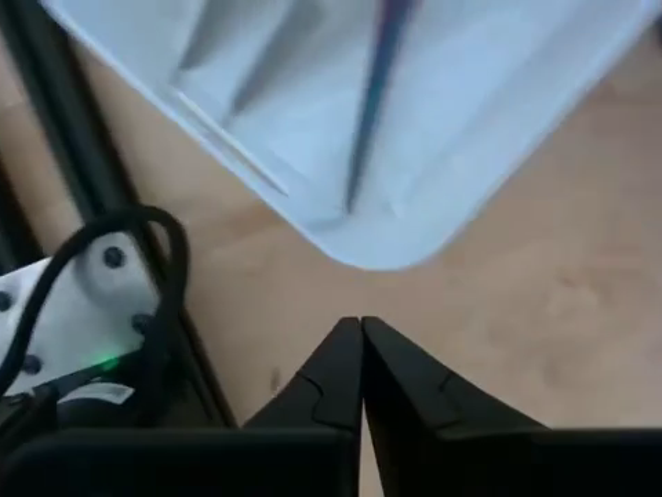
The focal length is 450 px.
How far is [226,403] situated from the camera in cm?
22.0

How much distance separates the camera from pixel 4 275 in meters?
0.179

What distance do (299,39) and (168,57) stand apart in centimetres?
5.9

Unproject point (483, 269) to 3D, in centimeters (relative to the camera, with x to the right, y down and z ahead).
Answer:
(7.2, 1.0, 21.4)

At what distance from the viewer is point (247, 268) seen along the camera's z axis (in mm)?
214

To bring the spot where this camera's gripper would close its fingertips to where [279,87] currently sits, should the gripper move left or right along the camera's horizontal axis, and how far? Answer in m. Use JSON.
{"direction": "left", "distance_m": 0.027}

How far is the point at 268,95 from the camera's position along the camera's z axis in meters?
0.181

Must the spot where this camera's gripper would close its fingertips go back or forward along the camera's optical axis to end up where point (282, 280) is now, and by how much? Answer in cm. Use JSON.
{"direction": "forward", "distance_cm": 10.6}

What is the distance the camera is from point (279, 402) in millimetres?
64

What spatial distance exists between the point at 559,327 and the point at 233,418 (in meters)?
0.167

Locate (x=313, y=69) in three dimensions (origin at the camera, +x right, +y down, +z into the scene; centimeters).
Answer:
(-0.7, -7.0, 17.6)

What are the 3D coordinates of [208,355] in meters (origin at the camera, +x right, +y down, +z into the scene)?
(-0.061, 0.054, 0.221)

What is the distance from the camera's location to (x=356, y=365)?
0.255 ft

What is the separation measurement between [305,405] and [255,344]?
0.163 meters

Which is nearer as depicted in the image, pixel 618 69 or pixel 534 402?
pixel 618 69

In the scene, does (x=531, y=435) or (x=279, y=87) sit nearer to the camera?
(x=531, y=435)

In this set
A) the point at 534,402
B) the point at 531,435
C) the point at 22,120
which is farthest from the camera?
the point at 534,402

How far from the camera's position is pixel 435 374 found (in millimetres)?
74

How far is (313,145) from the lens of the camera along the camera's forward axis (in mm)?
183

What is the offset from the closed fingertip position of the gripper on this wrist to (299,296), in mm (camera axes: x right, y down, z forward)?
(-21, 3, 107)

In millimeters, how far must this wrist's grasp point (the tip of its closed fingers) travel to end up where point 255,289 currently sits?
115

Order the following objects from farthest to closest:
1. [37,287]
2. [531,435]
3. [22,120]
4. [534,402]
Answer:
[534,402], [22,120], [37,287], [531,435]

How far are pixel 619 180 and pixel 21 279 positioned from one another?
264 millimetres

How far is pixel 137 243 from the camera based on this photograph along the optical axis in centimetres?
19.0

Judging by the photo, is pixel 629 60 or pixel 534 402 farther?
pixel 534 402

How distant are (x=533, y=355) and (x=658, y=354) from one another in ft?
0.197

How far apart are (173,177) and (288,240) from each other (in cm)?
6.2
